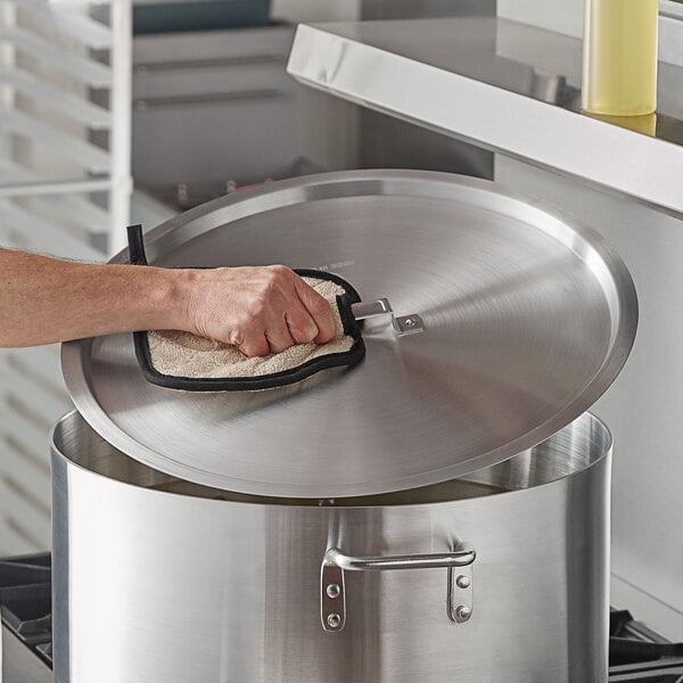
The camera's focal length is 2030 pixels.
Q1. What does the stainless steel pot lid measure lengthwise?
A1. 0.47 metres.

Q2. How far into the scene is the lid handle near <387, 310>, counting from the camera?
A2. 1.73 metres.

Q3. Need to know how long the pot side handle near <393, 562> is before moving on.
A3. 0.11 metres.

Q4. Looking at the terry cloth pot holder near <237, 367>, how wide is it?
A4. 0.19 metres.

Q5. Please give distance of the terry cloth pot holder near <237, 367> from the pot side handle near <393, 562>.
A5. 0.25 metres.

Q6. i need the depth for the stainless steel pot lid
A6. 1.63 metres.

Q7. Find the distance between the pot side handle near <393, 562> and the camera.
A7. 1.51 metres.

